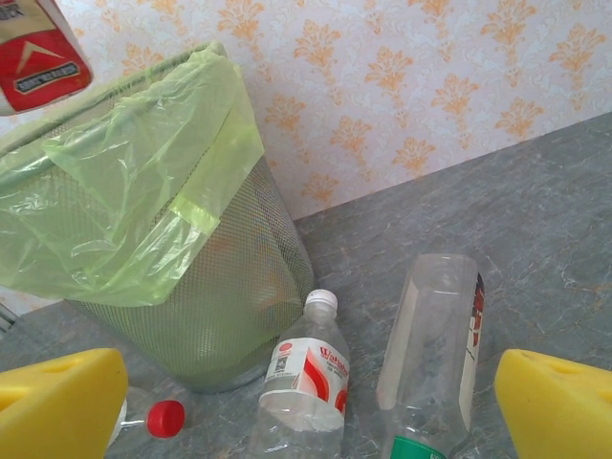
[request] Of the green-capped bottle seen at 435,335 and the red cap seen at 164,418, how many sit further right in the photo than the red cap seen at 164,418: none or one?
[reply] One
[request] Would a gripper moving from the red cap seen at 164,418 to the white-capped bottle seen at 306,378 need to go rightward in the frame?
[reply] Yes
